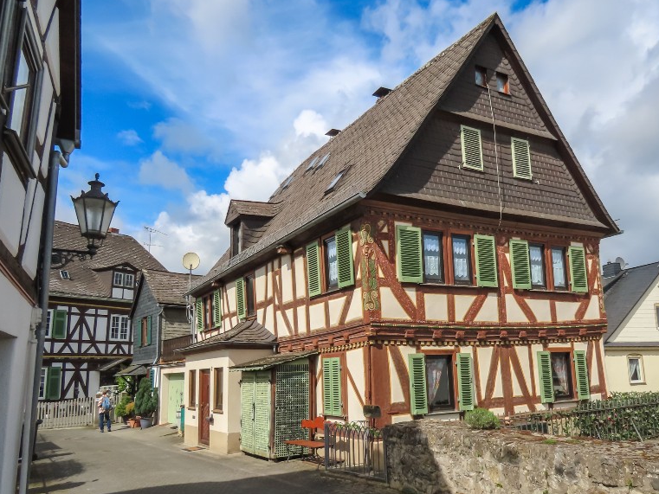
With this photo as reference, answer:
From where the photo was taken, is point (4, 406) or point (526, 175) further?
point (526, 175)

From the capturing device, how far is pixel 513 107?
680 inches

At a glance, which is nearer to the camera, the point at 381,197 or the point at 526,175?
the point at 381,197

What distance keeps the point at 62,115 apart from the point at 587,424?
12.9 meters

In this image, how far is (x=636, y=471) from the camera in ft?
21.4

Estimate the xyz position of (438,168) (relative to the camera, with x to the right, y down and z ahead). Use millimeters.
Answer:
(2795, -2019, 15028)

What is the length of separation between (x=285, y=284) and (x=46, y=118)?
9.59 meters

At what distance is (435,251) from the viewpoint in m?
14.6

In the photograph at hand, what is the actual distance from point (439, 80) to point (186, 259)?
14704 millimetres

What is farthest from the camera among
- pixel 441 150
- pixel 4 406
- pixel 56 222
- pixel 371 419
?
pixel 56 222

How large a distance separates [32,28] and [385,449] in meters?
8.58

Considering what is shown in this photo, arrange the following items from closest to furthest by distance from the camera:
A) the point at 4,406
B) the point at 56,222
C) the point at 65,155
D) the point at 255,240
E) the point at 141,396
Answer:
the point at 4,406 < the point at 65,155 < the point at 255,240 < the point at 141,396 < the point at 56,222

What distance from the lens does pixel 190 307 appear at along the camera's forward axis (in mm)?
28594

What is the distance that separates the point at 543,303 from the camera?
16.2 meters

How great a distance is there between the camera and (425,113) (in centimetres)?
1463

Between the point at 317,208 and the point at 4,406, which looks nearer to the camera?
the point at 4,406

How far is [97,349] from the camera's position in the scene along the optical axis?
35531 mm

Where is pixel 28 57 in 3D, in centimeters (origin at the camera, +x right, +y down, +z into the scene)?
(-331, -208, 646)

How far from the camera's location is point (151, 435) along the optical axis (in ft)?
75.4

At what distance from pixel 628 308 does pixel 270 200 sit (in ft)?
55.1

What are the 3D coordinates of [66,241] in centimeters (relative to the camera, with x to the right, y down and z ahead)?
(-1745, -35, 3892)

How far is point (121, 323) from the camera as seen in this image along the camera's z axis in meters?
37.0

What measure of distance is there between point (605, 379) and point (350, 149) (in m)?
10.4
